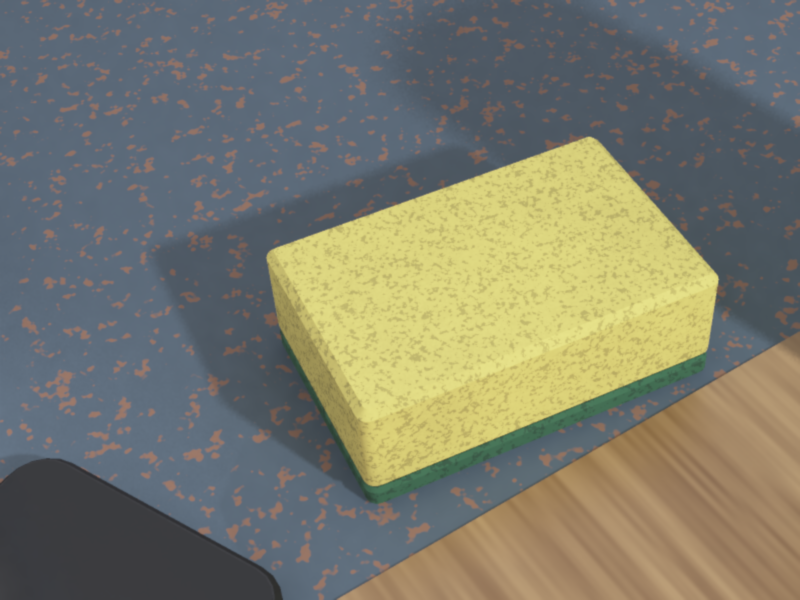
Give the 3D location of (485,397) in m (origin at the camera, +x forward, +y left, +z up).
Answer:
(0.313, -0.019, -0.022)

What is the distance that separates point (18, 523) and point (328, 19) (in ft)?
0.69

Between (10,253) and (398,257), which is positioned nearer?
(398,257)

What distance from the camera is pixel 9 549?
0.31 m

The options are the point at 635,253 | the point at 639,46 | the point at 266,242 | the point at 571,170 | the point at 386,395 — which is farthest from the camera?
the point at 639,46

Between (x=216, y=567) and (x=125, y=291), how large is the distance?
0.10 metres

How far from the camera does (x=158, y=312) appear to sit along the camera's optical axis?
1.217 feet

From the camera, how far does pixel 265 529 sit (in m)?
0.32

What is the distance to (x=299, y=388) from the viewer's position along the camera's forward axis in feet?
1.15

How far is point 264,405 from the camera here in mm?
347

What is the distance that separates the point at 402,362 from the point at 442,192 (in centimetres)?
5.6

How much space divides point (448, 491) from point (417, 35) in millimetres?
179

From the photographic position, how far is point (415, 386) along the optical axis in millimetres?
305

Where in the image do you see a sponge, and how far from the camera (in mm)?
[490,315], 318 mm

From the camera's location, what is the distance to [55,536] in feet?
1.03

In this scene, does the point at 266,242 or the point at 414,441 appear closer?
the point at 414,441

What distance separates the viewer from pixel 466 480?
328 millimetres

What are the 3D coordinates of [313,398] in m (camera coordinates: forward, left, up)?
(0.344, 0.021, -0.024)
